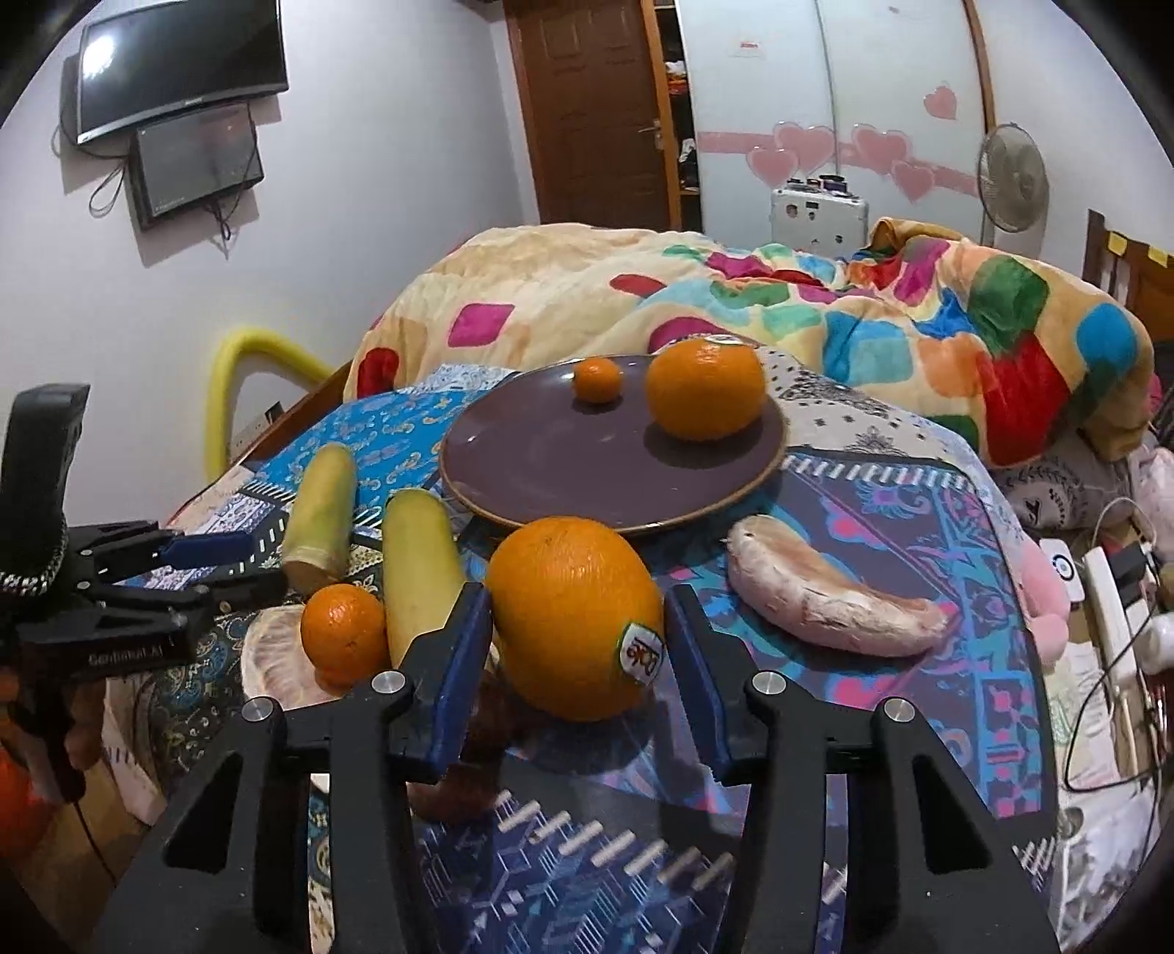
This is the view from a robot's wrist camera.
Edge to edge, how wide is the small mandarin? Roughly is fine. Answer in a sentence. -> The small mandarin is approximately 3 cm in width.
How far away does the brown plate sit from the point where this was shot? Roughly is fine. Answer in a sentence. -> In camera coordinates, the brown plate has a depth of 25 cm.
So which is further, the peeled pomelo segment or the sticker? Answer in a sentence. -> Of the peeled pomelo segment and the sticker, the one farther from the camera is the peeled pomelo segment.
